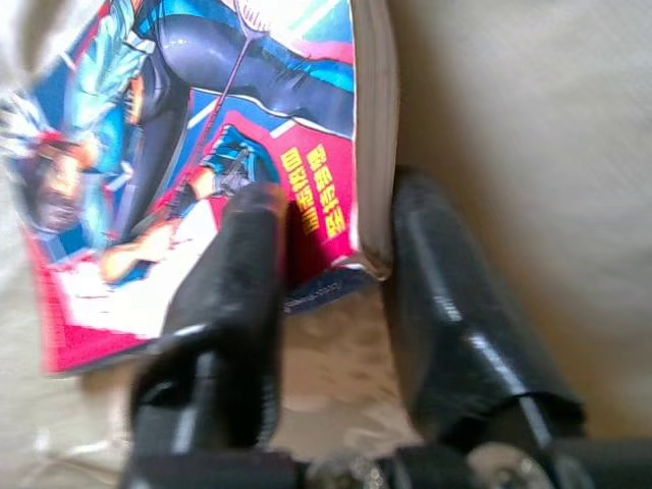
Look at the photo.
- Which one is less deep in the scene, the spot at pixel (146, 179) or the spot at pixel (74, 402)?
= spot at pixel (146, 179)
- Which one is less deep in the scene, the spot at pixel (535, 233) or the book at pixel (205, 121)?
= spot at pixel (535, 233)
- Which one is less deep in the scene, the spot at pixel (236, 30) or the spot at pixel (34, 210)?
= spot at pixel (236, 30)
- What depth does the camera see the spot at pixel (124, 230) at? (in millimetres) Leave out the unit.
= 153
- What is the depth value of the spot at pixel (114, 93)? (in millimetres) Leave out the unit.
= 161
